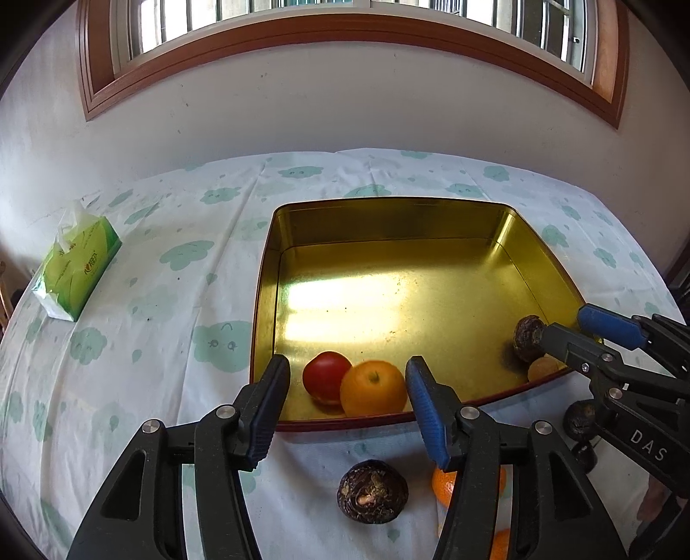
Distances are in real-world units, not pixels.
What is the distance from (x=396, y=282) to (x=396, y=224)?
57 mm

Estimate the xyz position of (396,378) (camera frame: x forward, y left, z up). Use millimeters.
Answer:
(125, -24, -43)

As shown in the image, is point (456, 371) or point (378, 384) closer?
point (378, 384)

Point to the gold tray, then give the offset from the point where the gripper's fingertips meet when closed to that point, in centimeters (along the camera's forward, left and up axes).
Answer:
(388, 224), offset (10.9, -3.9, 9.7)

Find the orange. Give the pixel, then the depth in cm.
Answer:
(373,389), 12.1 cm

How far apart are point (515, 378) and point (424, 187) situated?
0.277 metres

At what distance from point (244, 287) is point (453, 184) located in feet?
1.072

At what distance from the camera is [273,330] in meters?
0.188

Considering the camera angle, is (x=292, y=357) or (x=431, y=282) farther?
(x=431, y=282)

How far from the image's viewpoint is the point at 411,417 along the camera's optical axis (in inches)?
4.35

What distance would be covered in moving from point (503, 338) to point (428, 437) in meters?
0.144

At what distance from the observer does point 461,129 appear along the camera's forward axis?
0.479 meters

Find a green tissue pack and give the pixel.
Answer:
(78, 269)

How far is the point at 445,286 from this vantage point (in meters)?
0.220

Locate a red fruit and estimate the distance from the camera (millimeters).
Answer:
(326, 377), 142 millimeters

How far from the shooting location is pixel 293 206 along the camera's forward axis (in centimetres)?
21.3

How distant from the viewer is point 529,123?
0.437m

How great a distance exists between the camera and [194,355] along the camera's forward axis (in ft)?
0.569

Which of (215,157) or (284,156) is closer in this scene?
(284,156)

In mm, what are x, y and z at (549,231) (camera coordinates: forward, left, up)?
(290, -288, 85)

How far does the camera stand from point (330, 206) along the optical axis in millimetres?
219
